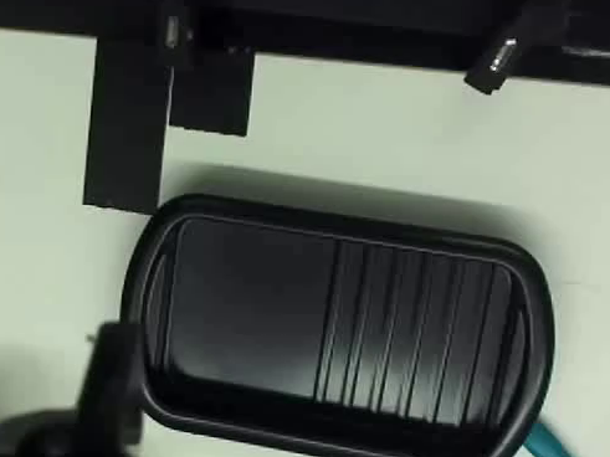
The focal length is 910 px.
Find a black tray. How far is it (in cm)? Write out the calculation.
Pixel: (349, 332)
Opposite edges: (123, 305), (550, 372)
Size in pixels = √((550 − 123)² + (372 − 305)²) = 432 px
Physical size ≈ 26.0 cm
Depth = focal length × physical size ÷ size in pixels = 910 × 26.0 ÷ 432 = 54.8 cm
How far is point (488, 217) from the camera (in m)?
0.549
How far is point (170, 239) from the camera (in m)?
0.569
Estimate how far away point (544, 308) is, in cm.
52.7
